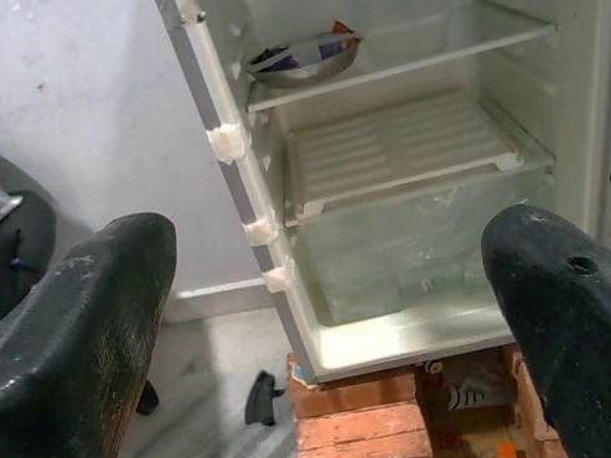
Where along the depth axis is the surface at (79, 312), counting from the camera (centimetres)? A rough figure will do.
6

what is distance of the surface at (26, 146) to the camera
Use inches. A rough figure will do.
41

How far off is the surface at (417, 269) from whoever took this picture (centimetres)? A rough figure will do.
82

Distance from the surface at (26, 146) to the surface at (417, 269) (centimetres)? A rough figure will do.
84

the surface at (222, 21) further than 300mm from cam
Yep

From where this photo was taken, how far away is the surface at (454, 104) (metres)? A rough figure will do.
0.85

